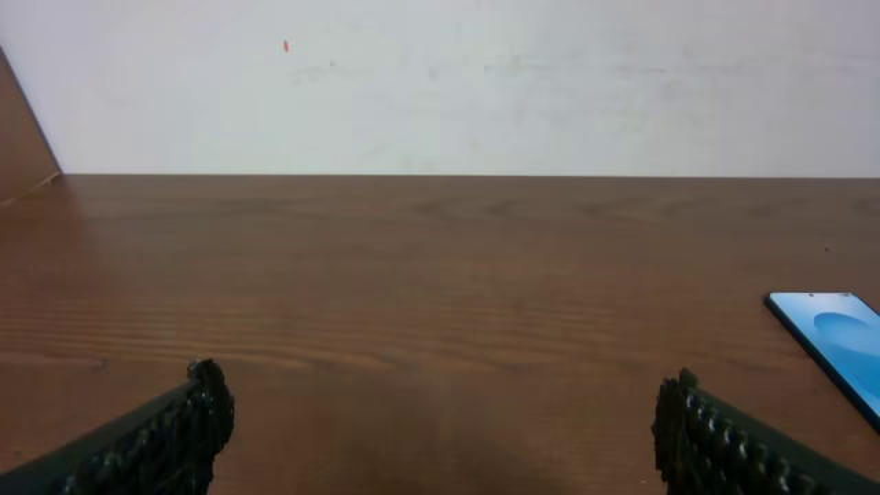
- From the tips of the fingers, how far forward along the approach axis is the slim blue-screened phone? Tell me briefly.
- 0.218 m forward.
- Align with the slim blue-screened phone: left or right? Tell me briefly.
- Hmm, right.
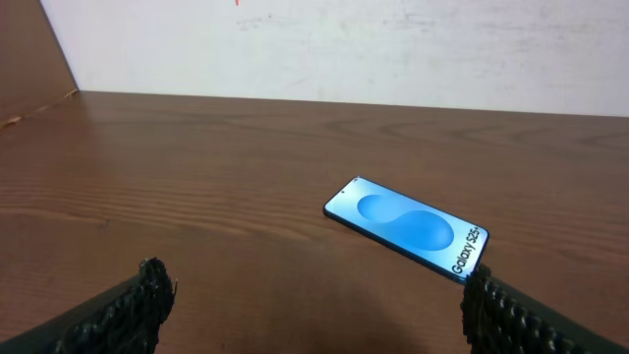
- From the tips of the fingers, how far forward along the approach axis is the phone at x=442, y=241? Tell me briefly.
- 0.180 m forward.
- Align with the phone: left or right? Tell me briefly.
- Hmm, right.
